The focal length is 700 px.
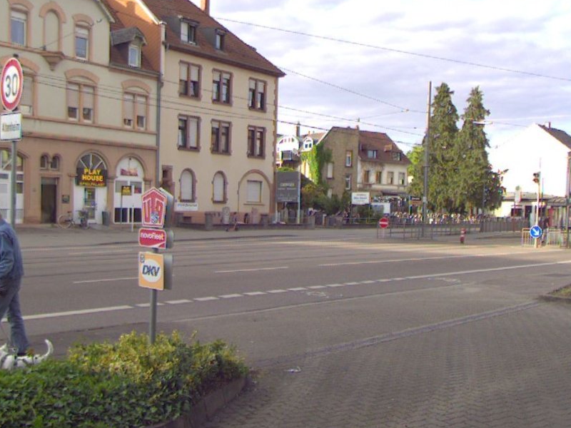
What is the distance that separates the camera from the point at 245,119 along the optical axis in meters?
51.5

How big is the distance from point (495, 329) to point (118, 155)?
35060mm

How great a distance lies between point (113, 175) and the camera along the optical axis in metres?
42.1

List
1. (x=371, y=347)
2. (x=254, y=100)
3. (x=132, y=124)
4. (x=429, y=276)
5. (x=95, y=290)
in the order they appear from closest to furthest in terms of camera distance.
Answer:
1. (x=371, y=347)
2. (x=95, y=290)
3. (x=429, y=276)
4. (x=132, y=124)
5. (x=254, y=100)

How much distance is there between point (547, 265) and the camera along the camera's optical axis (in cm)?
2274

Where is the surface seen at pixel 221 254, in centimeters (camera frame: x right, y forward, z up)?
(-210, 2276, -127)

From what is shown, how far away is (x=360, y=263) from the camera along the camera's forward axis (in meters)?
21.3

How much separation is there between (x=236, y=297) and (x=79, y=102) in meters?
29.7

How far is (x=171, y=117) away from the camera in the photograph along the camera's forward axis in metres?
45.6

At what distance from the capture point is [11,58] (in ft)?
26.6

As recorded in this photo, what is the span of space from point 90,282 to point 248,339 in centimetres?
622

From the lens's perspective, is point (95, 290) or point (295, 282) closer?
point (95, 290)

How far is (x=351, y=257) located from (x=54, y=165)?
2199 cm

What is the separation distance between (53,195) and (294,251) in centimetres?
1904

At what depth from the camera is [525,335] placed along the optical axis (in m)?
9.60

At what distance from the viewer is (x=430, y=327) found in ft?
34.3

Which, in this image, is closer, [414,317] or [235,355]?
[235,355]

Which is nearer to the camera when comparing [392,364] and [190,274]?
[392,364]

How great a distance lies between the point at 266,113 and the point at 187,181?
31.6ft

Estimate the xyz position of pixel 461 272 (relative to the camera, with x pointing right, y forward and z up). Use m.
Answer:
(4.91, 20.04, -1.58)

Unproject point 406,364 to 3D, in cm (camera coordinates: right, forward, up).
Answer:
(132, 775, -159)

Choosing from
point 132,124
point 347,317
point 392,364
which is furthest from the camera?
point 132,124

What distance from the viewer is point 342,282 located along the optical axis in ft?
54.1
